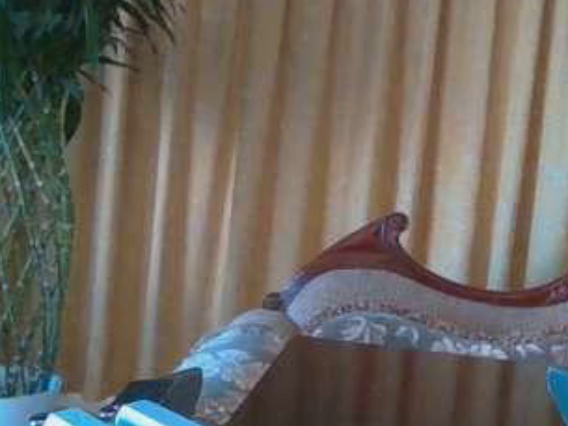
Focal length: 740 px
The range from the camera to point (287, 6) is 8 feet.
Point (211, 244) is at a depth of 9 feet.
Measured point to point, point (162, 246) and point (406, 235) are 3 feet apart.
